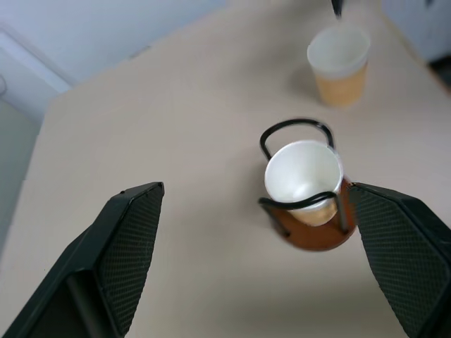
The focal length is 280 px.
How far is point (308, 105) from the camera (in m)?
0.40
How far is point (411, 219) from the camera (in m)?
0.07
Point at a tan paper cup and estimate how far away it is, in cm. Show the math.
Location: (347, 72)
Edges: (308, 60), (365, 68)
Apparent span = sqrt((365 - 308)^2 + (68 - 60)^2) = 58 px
Real span: about 7.0 cm
Distance from the camera = focal length * real span / apparent span = 280 * 7.0 / 58 = 33.8 cm
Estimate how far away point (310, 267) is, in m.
0.30
